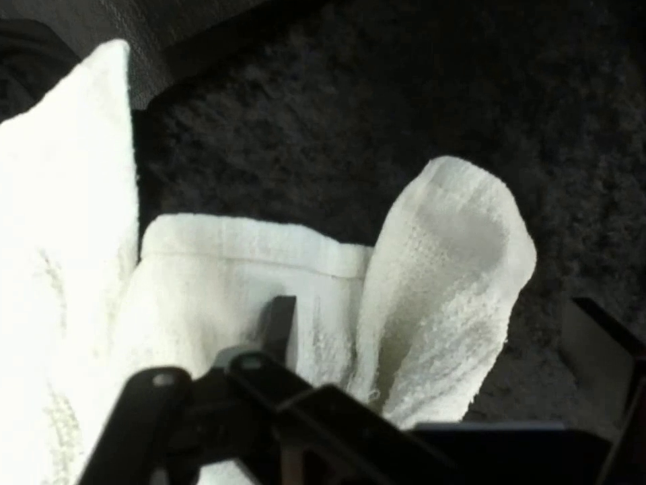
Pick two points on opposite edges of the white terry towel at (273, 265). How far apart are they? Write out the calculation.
Actual size ~ 13.2 cm
Endpoints: (142, 243), (512, 306)
Size in the image = sqrt((512 - 142)**2 + (306 - 243)**2) = 375 px
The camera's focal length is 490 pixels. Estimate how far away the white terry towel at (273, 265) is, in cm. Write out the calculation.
Distance = focal length * actual size / size in the image = 490 * 13.2 / 375 = 17.2 cm
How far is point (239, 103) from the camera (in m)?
0.18
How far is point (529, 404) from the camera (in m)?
0.23
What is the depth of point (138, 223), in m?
0.19
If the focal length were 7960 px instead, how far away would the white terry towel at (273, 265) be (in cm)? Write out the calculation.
Distance = focal length * actual size / size in the image = 7960 * 13.2 / 375 = 280.2 cm
